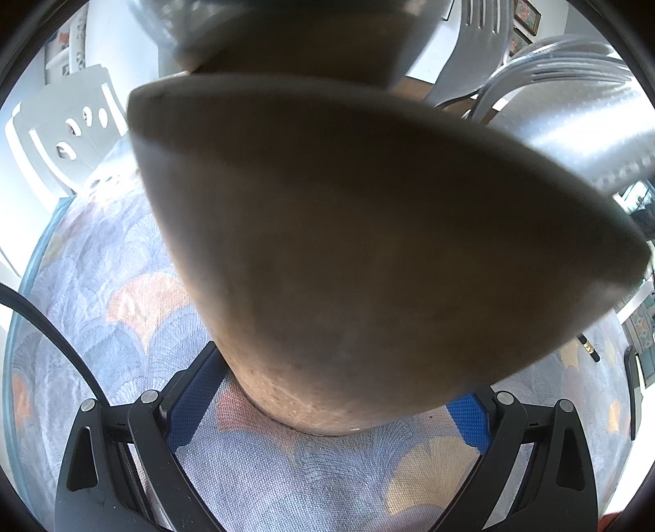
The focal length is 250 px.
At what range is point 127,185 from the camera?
0.179m

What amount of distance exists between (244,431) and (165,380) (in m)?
0.047

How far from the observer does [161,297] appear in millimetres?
125

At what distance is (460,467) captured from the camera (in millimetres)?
89

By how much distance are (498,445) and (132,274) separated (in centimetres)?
20.0

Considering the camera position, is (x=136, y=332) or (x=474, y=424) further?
(x=136, y=332)

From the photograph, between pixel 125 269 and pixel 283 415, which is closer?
pixel 283 415

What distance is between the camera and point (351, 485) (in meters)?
0.082

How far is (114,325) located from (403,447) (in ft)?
0.557

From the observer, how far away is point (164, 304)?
0.122 metres

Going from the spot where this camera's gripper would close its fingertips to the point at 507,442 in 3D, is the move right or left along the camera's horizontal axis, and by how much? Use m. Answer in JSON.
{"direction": "right", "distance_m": 0.056}

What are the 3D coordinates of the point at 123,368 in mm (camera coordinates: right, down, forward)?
(-105, 50, 93)

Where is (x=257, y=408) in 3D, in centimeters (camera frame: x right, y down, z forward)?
(-2.9, 5.9, 9.6)

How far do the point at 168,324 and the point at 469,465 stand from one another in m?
0.184

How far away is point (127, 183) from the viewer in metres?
0.180

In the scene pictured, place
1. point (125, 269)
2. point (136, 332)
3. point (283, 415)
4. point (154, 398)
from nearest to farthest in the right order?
point (154, 398) → point (283, 415) → point (136, 332) → point (125, 269)

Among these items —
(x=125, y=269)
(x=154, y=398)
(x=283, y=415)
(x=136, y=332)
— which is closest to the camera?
(x=154, y=398)

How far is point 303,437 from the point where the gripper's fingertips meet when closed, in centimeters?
5.3

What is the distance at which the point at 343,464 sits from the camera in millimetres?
89

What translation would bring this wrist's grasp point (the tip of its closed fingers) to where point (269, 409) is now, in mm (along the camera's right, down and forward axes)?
(-22, 19, -43)

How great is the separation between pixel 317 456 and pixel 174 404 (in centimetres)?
6.5

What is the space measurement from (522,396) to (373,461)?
11.8 cm

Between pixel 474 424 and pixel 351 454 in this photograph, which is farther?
pixel 351 454

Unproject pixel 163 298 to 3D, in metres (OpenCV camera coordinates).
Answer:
(-0.093, 0.015, 0.124)

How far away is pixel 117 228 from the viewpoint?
5.83 inches

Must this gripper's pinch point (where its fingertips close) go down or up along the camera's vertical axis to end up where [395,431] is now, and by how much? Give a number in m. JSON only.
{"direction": "down", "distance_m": 0.043}

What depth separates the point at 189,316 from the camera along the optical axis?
0.122 meters
